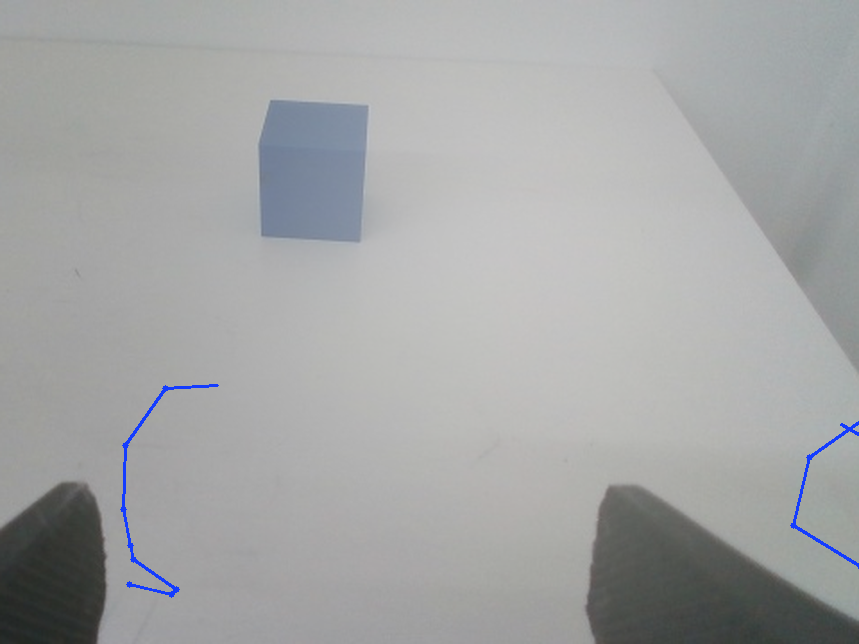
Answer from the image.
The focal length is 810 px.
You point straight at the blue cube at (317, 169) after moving 0.2in left and 0.2in up.
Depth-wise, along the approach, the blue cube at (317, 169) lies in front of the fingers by 11.3in.
